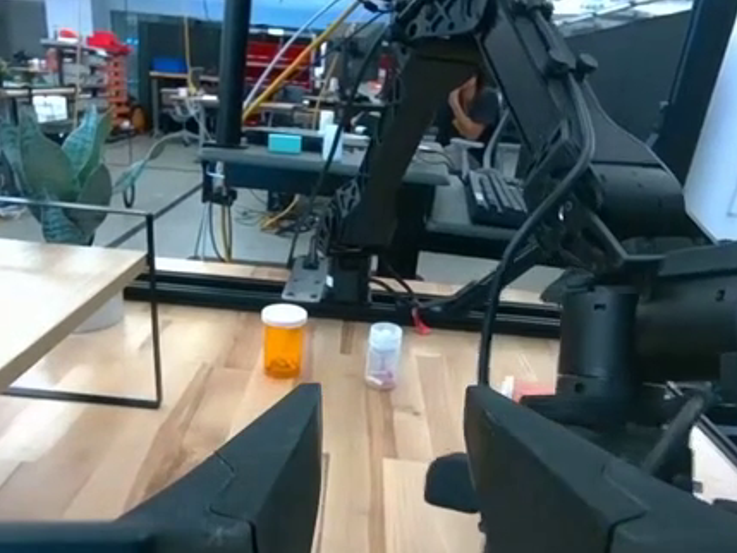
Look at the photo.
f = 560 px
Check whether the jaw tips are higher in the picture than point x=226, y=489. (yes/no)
Yes.

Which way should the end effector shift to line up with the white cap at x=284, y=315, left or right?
Going by the photo, left.

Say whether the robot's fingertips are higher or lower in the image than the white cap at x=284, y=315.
The robot's fingertips are lower in the image.

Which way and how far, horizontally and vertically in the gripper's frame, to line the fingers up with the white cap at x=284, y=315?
You'd move 7 cm left and 14 cm down.

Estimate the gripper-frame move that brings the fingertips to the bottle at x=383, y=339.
Move the gripper 3 cm right, 16 cm down and 41 cm forward.

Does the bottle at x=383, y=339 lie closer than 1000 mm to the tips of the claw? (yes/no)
yes

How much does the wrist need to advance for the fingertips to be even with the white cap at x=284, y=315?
About 42 cm, forward only.

